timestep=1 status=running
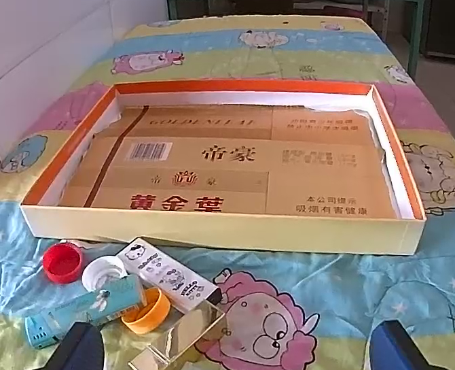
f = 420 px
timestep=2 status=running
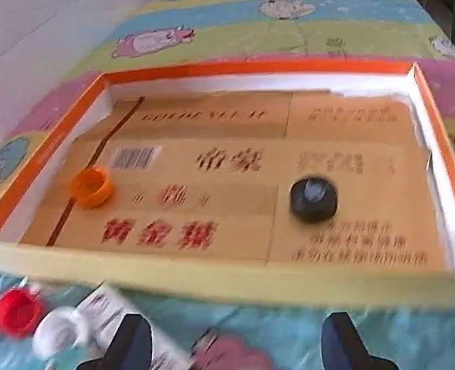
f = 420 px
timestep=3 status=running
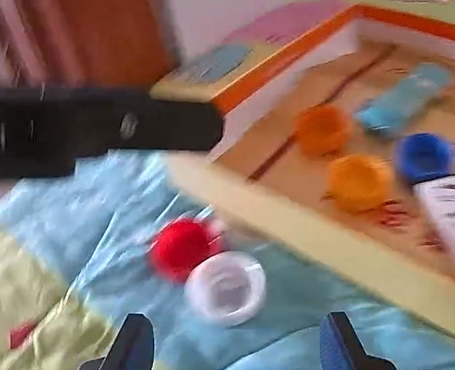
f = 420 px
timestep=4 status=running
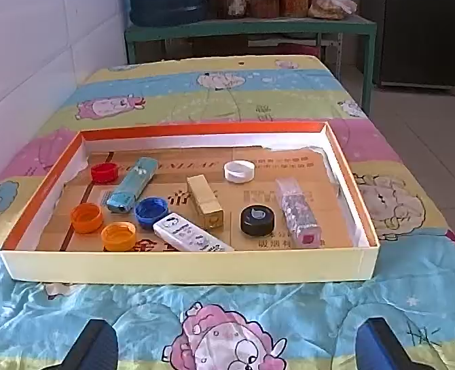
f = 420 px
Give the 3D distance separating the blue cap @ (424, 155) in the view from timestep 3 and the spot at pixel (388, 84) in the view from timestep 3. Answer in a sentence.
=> Taking depth into account, the blue cap @ (424, 155) in the view from timestep 3 and the spot at pixel (388, 84) in the view from timestep 3 are 8.1 cm apart.
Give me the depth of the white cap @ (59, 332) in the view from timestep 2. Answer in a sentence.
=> The image puts the white cap @ (59, 332) in the view from timestep 2 at a depth of 20.3 cm.
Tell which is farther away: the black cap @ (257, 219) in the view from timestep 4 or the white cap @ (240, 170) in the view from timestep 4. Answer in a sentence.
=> Between the black cap @ (257, 219) in the view from timestep 4 and the white cap @ (240, 170) in the view from timestep 4, the object deeper in the scene is the white cap.
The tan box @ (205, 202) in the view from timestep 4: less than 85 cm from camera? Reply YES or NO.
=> YES.
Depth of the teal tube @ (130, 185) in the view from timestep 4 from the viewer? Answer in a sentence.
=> The z-distance from the camera to the teal tube @ (130, 185) in the view from timestep 4 is 39.9 cm.
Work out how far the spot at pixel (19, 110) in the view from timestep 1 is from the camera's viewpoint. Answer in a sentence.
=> The estimated depth of the spot at pixel (19, 110) in the view from timestep 1 from the camera is 47.0 cm.
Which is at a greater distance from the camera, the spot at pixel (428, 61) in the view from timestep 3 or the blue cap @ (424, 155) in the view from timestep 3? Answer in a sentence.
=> Comparing the spot at pixel (428, 61) in the view from timestep 3 with the blue cap @ (424, 155) in the view from timestep 3, the object at greater depth is the spot at pixel (428, 61) in the view from timestep 3.
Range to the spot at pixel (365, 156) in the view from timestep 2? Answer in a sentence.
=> From the lens, the spot at pixel (365, 156) in the view from timestep 2 is about 28.1 cm away.
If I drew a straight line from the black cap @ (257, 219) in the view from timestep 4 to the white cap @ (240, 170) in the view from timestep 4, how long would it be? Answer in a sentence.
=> In the real scene, the black cap @ (257, 219) in the view from timestep 4 and the white cap @ (240, 170) in the view from timestep 4 are separated by 8.6 cm, point to point.
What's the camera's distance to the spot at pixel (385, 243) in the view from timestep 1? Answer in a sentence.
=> Looking through the camera, the spot at pixel (385, 243) in the view from timestep 1 is about 27.0 cm away.
